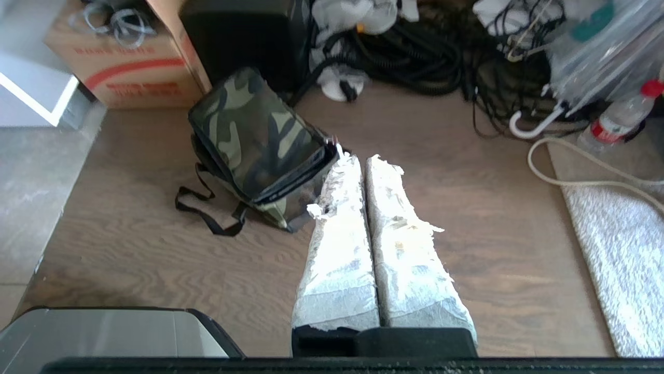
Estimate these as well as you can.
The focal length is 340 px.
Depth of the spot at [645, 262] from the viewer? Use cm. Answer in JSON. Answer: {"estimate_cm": 68.2}
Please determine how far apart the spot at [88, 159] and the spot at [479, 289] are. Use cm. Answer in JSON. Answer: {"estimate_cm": 99.9}
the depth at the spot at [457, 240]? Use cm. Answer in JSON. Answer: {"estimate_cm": 72.0}
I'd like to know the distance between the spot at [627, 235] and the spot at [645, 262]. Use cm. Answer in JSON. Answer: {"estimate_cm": 5.9}
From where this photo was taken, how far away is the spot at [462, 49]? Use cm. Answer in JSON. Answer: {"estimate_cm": 94.1}
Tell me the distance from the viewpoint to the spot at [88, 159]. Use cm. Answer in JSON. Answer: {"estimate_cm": 87.7}
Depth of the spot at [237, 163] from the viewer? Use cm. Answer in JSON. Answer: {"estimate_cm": 65.5}
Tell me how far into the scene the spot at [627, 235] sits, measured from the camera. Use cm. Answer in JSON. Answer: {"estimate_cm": 70.5}
